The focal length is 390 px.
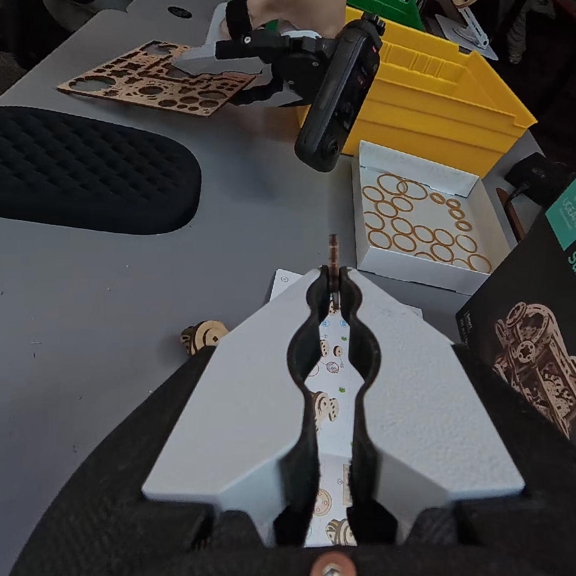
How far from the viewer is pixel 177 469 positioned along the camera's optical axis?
0.069 m

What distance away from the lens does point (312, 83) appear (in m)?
0.360

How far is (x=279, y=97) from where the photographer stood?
1.401ft

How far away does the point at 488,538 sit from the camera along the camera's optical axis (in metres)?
0.053

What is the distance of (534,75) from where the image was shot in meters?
3.522

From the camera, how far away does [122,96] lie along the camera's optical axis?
44.8cm

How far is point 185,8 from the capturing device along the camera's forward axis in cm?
68.3

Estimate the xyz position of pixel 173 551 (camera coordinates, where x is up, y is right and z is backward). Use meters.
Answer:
(-0.038, -0.016, -0.058)

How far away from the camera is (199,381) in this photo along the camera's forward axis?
88 millimetres

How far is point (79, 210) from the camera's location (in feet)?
1.088
